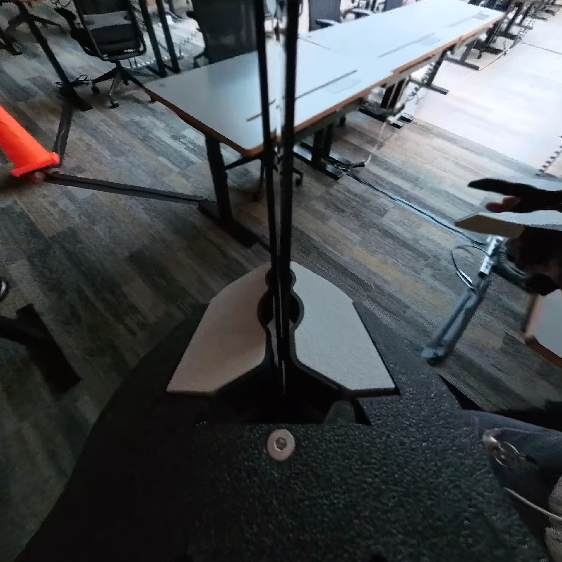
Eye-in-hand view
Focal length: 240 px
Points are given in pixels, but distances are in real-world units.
Query: What distance is there between point [47, 64] and point [18, 469]? No need to be exact. Tell me briefly.
Result: Roughly 4.3 m.
Query: how far away is point [41, 42] from the camera in this shot
No need to be exact. Tell me briefly.
Result: Looks like 2.1 m.
Query: Can you tell me whether point [47, 64] or point [184, 37] is closer to the camera? Answer in a sentence.
Result: Point [47, 64] is the nearer one.
Query: Is point [18, 469] or is point [381, 325] the farther one from the camera? Answer in a sentence.
Result: I'd go with point [18, 469].
Query: Report the point-to-point distance between point [41, 42] and point [381, 325]. No need to be exact. Tell me briefly.
Result: Close to 3.7 m.
